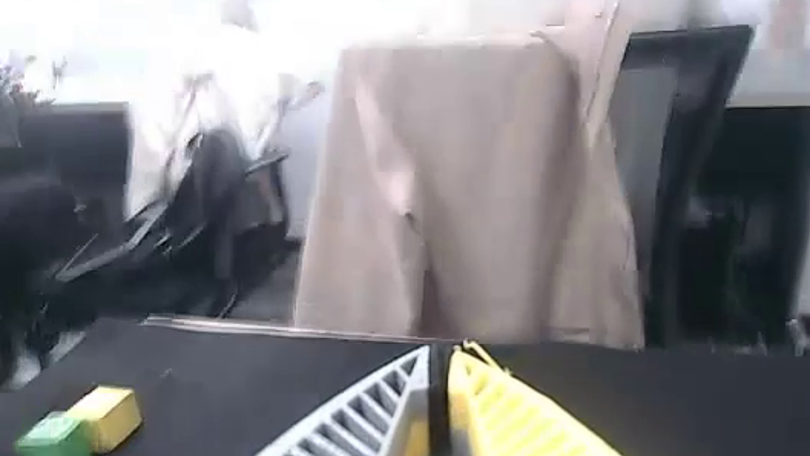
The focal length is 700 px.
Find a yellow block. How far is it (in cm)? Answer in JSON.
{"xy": [105, 415], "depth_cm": 49.1}
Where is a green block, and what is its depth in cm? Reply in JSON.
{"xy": [54, 447], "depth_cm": 46.3}
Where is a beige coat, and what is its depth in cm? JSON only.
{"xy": [459, 185], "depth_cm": 73.4}
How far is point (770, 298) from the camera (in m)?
1.314
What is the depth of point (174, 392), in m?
0.560
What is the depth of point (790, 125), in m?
1.209
